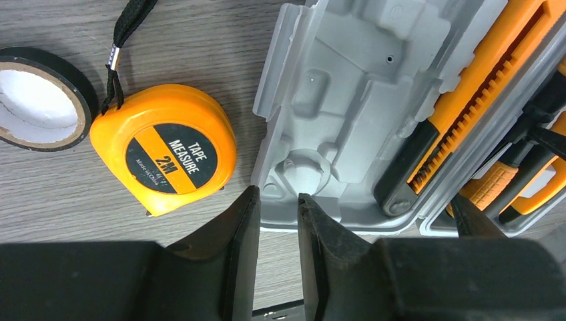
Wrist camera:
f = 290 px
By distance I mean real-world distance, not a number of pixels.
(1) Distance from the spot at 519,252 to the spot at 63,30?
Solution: 150 millimeters or so.
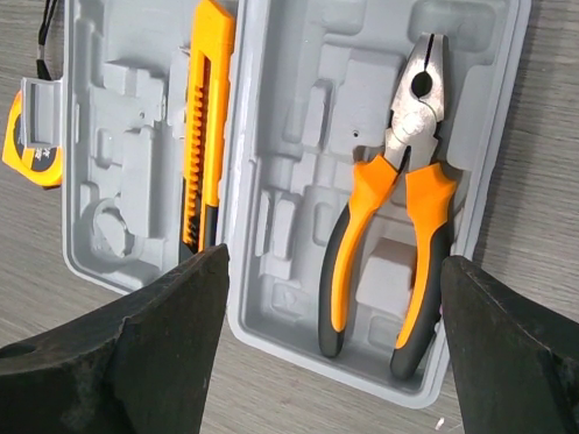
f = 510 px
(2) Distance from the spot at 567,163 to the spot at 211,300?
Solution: 164 millimeters or so.
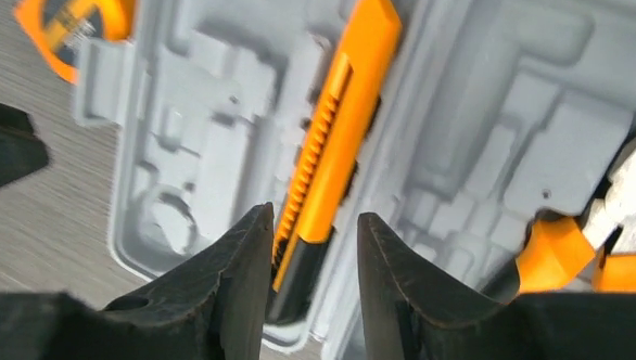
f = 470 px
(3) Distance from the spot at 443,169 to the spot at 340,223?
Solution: 51 millimeters or so.
